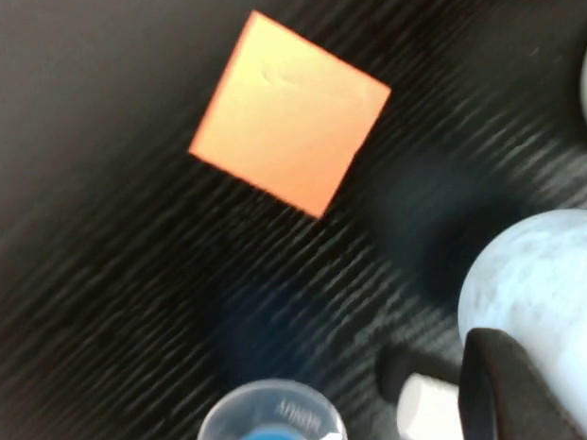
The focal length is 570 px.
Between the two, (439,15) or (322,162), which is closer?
(322,162)

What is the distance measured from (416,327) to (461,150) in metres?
0.060

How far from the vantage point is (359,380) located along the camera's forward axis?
0.091m

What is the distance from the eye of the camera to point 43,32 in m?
0.176

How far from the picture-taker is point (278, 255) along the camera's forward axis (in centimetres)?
18.6

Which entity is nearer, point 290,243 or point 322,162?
point 322,162

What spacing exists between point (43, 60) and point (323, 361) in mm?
129

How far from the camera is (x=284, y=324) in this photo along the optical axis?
18.9 centimetres

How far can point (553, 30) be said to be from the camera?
0.180 metres

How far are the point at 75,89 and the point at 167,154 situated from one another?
0.111 feet

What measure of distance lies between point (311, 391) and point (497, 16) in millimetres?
133

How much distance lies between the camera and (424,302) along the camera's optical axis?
0.190 meters

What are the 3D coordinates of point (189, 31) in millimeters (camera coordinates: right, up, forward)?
(-32, 57, 177)

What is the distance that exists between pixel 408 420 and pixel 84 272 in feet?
0.370

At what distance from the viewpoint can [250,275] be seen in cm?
18.7

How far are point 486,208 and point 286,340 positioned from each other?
0.078 m

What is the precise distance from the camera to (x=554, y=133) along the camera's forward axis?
0.184 m

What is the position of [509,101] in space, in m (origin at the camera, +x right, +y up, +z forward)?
(0.068, 0.037, 0.182)

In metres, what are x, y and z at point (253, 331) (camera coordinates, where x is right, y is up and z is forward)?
(-0.013, -0.037, 0.189)

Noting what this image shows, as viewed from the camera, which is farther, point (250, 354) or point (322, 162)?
point (250, 354)

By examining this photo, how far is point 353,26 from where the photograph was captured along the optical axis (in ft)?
0.583
